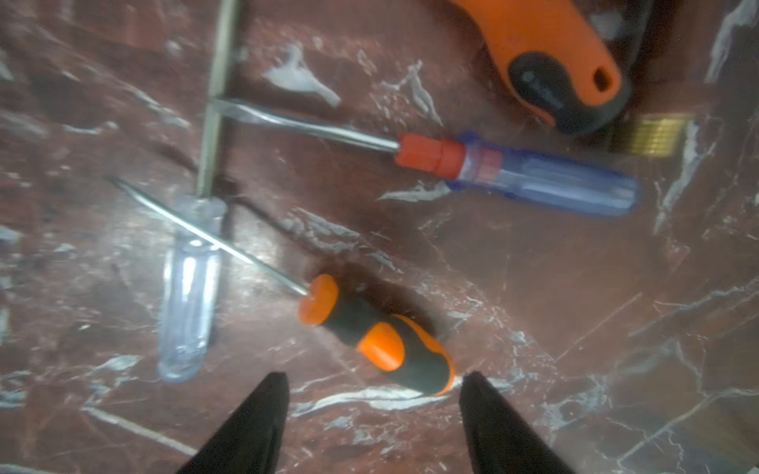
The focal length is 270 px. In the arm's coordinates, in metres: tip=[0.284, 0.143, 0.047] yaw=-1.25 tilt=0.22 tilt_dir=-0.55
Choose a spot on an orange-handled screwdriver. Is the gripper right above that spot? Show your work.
Orange-handled screwdriver: at (391, 339)
Going straight down, the gripper lands at: (368, 352)
Offset right in the picture ≈ 0.010 m
Offset up in the picture ≈ 0.003 m
Picture right, in the arm's axes = (cos(yaw), sin(yaw)) = (cos(-1.25), sin(-1.25)) = (0.315, -0.949)
Picture up, in the arm's axes = (-sin(yaw), cos(yaw)) = (0.949, 0.315)
Move = offset right × picture right + offset up × picture up = 0.010 × (0.315, -0.949) + 0.003 × (0.949, 0.315) = (0.006, -0.009) m
New position = tip + move = (0.284, 0.143) + (0.006, -0.009) = (0.290, 0.134) m
Distance to move = √(0.006² + (-0.009)²) = 0.011 m
Lined up (within 0.02 m)? 0.011 < 0.02, so yes
